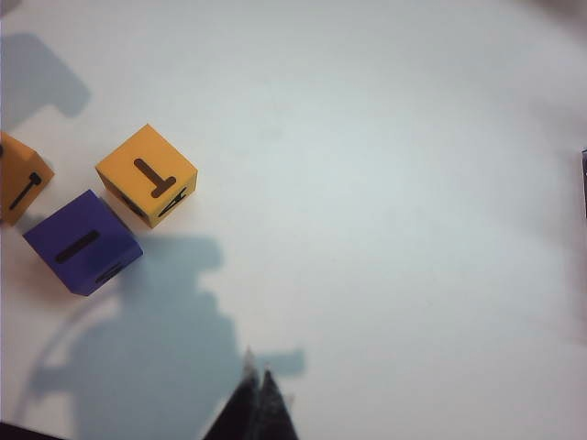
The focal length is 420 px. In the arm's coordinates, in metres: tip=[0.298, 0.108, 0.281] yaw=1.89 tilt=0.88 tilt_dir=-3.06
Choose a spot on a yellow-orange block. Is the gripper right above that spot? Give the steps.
Yellow-orange block: at (27, 174)
Going straight down, the gripper lands at: (202, 355)
Gap right in the image ~ -0.133 m
Gap up in the image ~ 0.120 m
Image right, in the arm's axes = (cos(yaw), sin(yaw)) = (cos(1.89), sin(1.89)) = (-0.314, 0.949)
Image up, in the arm's axes = (-sin(yaw), cos(yaw)) = (-0.949, -0.314)
Move = gap right * image right + gap up * image up = -0.133 * (-0.314, 0.949) + 0.120 * (-0.949, -0.314) = (-0.072, -0.164) m
Target = tip + move = (0.298, 0.108) + (-0.072, -0.164) = (0.226, -0.056) m
Length of the move = sqrt((-0.072)**2 + (-0.164)**2) = 0.179 m
Lined up (within 0.02 m)? 0.179 >= 0.02, so no
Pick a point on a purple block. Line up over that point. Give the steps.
Purple block: at (84, 243)
Going straight down, the gripper lands at: (202, 355)
Gap right in the image ~ -0.086 m
Gap up in the image ~ 0.072 m
Image right, in the arm's axes = (cos(yaw), sin(yaw)) = (cos(1.89), sin(1.89)) = (-0.314, 0.949)
Image up, in the arm's axes = (-sin(yaw), cos(yaw)) = (-0.949, -0.314)
Move = gap right * image right + gap up * image up = -0.086 * (-0.314, 0.949) + 0.072 * (-0.949, -0.314) = (-0.041, -0.104) m
Target = tip + move = (0.298, 0.108) + (-0.041, -0.104) = (0.257, 0.004) m
Length of the move = sqrt((-0.041)**2 + (-0.104)**2) = 0.112 m
Lined up to begin with (within 0.02 m)? 0.112 >= 0.02, so no
